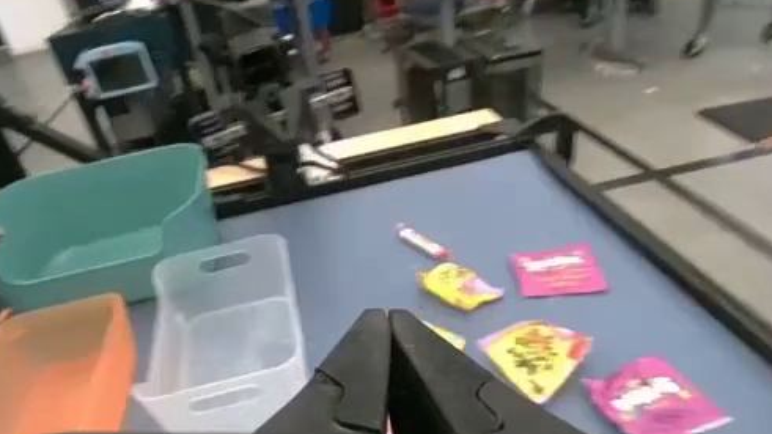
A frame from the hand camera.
Question: If the arm swaps the places of the yellow packet seen at x=450, y=282 and the magenta packet seen at x=645, y=397, which way does the yellow packet seen at x=450, y=282 travel in the image, left or right?
Answer: right

Question: Which way should the gripper drift, right or left, to steer clear of the magenta packet seen at x=645, y=397?
Answer: left

Question: Going from the top of the image toward the bottom, which do you get to later: the magenta packet seen at x=645, y=397 or the yellow packet seen at x=450, y=282?
Answer: the magenta packet

